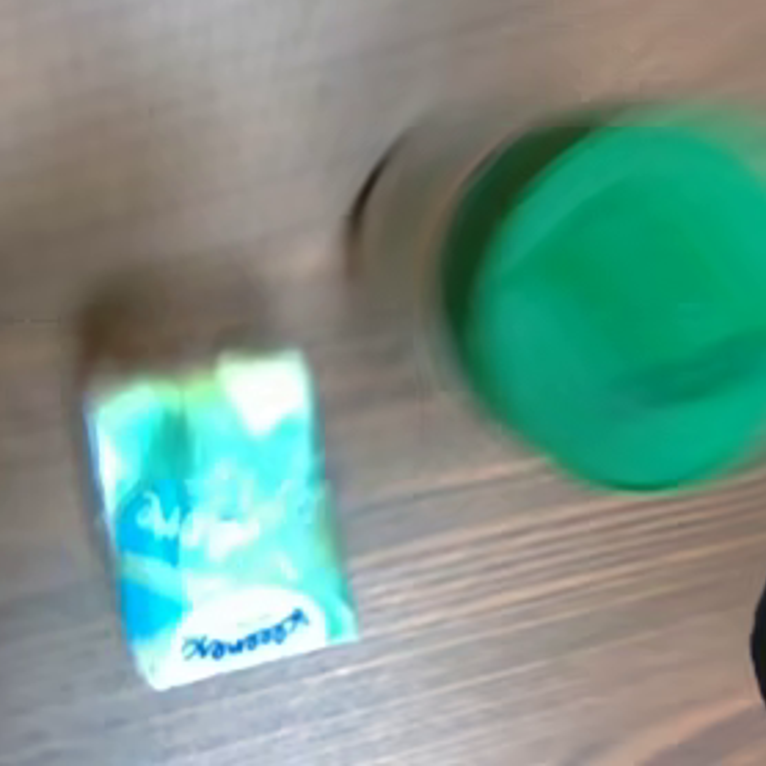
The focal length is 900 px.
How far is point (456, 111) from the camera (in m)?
0.231
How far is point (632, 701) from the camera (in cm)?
26.7
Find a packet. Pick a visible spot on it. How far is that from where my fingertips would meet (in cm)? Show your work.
Where the fingertips would meet: at (318, 590), depth: about 9.5 cm
Packet: at (199, 433), depth: about 19.7 cm
Ahead = object depth - fingertip depth = 19.7 - 9.5 = 10.2 cm
Right of the fingertips: about -2.7 cm
Down from the fingertips: about 0.2 cm
Straight-line distance = sqrt(ahead^2 + right^2 + down^2) = sqrt(10.2^2 + (-2.7)^2 + 0.2^2) = 10.6 cm
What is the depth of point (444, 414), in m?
0.242
